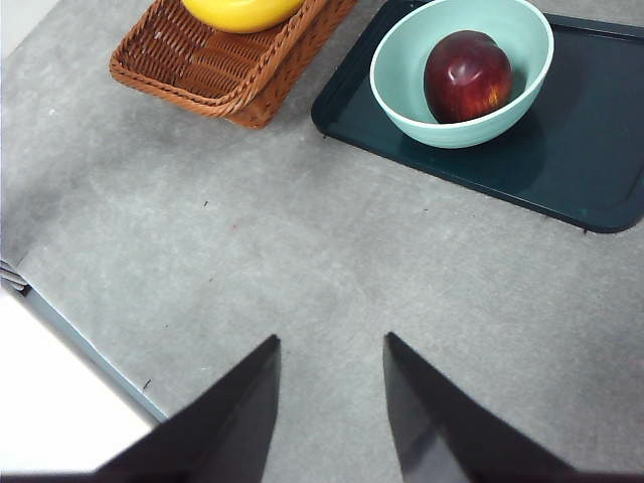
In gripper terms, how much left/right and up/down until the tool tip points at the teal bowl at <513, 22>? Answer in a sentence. Move 12.8 cm to the right and 9.9 cm up to align with the teal bowl at <513, 22>.
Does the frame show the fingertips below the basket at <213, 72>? Yes.
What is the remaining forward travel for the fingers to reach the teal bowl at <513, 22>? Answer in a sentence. That'd be 24.9 cm.
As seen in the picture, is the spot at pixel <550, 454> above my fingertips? No.
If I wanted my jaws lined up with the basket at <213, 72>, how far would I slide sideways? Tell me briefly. 12.1 cm to the left or so.
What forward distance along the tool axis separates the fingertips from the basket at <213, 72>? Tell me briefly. About 40.0 cm along the axis.
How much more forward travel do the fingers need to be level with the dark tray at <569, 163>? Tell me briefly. 20.4 cm in the pointing direction.
